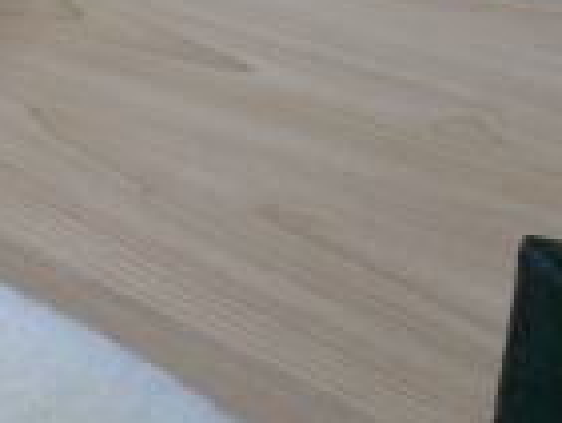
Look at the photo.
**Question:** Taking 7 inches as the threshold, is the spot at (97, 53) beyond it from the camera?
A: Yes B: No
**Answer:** A

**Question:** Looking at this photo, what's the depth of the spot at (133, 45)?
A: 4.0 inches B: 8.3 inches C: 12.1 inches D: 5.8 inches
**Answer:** C

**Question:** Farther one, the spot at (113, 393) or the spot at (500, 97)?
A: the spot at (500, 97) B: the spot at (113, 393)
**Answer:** A

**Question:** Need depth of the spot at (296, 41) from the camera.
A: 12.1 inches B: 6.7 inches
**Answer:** A

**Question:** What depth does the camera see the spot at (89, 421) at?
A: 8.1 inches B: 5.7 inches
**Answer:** B

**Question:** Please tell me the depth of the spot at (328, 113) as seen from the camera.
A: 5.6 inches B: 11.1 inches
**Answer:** B

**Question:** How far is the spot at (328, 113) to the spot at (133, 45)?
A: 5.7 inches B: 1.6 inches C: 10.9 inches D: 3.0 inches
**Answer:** D

